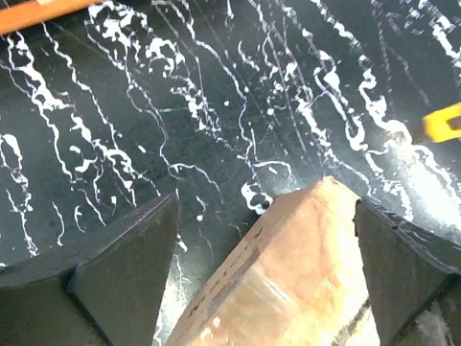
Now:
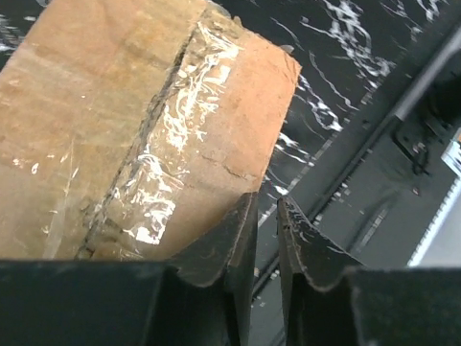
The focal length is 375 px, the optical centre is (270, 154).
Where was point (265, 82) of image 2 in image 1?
hidden
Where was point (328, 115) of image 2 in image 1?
out of view
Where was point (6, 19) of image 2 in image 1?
[209, 102]
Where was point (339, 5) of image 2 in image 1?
out of view
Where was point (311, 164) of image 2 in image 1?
hidden
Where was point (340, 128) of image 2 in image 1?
out of view
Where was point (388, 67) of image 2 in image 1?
out of view
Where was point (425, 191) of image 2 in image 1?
out of view
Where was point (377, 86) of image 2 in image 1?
out of view
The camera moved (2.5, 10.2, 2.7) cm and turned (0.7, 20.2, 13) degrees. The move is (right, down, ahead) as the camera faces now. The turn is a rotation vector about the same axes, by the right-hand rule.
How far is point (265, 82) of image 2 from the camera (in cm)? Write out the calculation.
In image 1: hidden, so can't triangulate
Depth: about 15.8 cm
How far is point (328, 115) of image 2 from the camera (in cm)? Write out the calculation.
In image 1: out of view, so can't triangulate
Depth: about 43.7 cm
